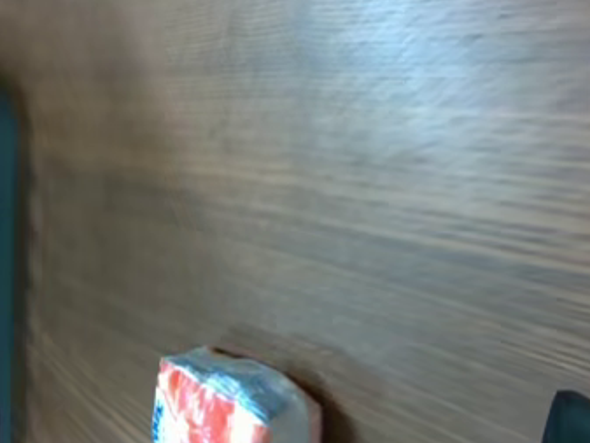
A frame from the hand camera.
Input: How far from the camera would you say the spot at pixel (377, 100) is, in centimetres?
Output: ~18.2 centimetres
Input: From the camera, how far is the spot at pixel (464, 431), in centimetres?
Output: ~17.0 centimetres
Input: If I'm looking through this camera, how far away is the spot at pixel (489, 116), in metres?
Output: ~0.158 metres
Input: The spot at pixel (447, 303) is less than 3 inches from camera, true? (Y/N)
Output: N
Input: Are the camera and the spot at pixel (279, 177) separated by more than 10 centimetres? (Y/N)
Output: Y
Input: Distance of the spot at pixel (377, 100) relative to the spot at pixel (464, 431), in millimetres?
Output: ~104 millimetres
